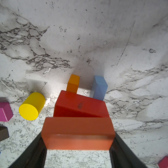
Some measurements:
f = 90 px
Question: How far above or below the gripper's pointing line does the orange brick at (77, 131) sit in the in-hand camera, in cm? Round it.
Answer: Up: 2 centimetres

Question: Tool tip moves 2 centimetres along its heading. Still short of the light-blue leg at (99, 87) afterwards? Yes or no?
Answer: Yes

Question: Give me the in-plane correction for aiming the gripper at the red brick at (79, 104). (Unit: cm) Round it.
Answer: Right: 0 centimetres / up: 2 centimetres

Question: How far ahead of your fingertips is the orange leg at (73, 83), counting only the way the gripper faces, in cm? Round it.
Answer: Approximately 4 centimetres

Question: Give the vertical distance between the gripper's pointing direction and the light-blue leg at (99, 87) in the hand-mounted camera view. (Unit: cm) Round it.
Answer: Up: 3 centimetres

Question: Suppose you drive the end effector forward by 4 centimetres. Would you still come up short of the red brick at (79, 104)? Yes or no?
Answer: No

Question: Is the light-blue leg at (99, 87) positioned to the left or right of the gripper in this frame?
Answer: Right

